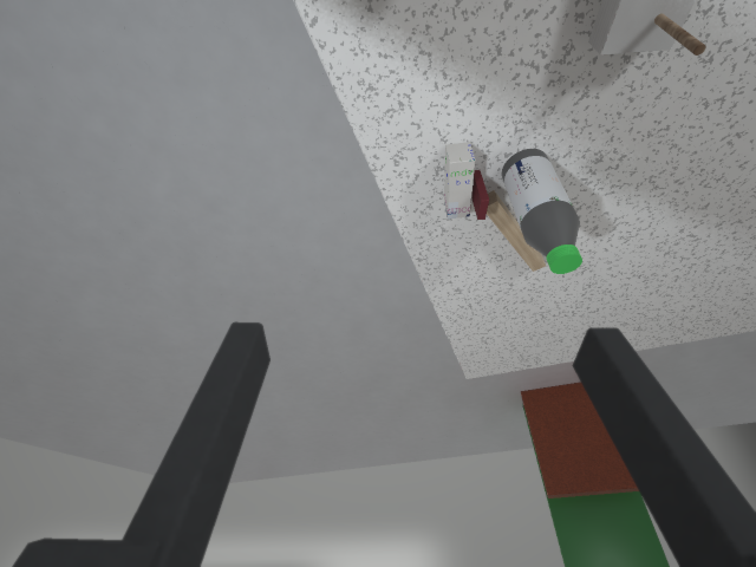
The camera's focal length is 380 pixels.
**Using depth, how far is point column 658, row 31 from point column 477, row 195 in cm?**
20.7

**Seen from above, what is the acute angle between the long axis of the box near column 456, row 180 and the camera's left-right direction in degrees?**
83

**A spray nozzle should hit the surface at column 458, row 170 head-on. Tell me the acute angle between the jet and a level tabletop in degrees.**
90

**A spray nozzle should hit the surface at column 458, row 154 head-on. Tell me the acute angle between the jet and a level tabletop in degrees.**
0

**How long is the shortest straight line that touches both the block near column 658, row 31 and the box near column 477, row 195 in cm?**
15.8

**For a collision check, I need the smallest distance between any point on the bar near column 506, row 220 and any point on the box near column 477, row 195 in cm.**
1.6

